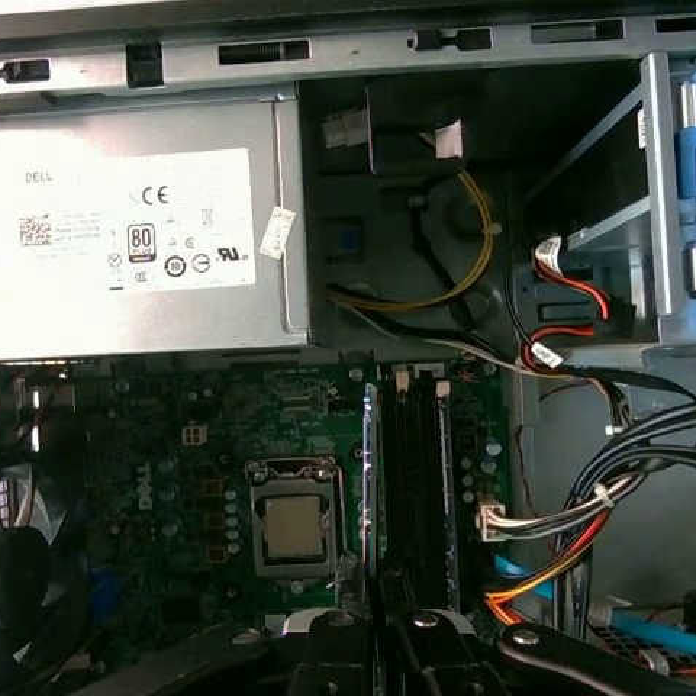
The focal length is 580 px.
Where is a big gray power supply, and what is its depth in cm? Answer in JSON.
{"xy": [132, 225], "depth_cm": 17.9}
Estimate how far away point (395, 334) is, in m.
0.31
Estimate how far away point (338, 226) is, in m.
0.33
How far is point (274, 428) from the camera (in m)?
0.32
